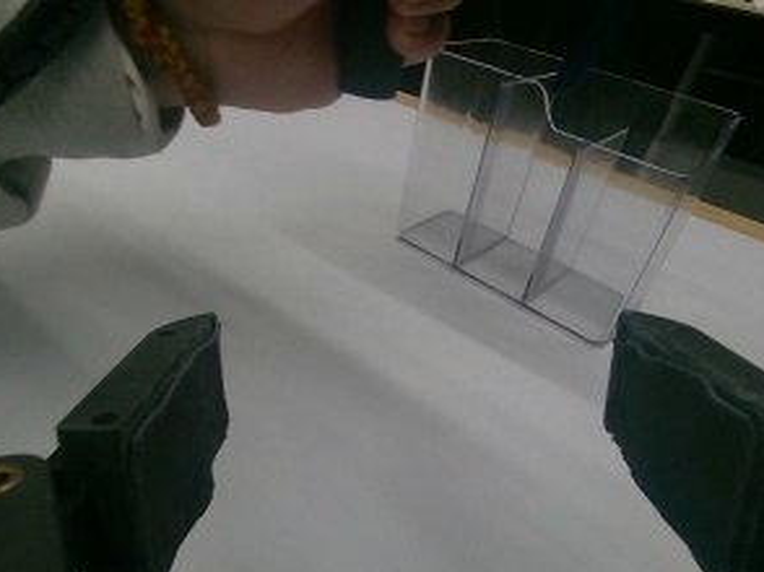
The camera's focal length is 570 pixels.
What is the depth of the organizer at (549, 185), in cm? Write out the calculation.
True size ≈ 12.6 cm
Edges: (422, 100), (675, 234)
Apparent size = √((675 - 422)² + (234 - 100)²) = 286 px
Depth = focal length · true size / apparent size = 570 · 12.6 / 286 = 25.1 cm
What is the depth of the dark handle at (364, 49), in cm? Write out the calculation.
True size ≈ 1.7 cm
Edges: (339, 49), (391, 49)
Apparent size = 391 - 339 = 52 px
Depth = focal length · true size / apparent size = 570 · 1.7 / 52 = 18.6 cm
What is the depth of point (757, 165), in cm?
161.1
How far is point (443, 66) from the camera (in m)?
0.26
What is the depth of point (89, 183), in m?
0.32
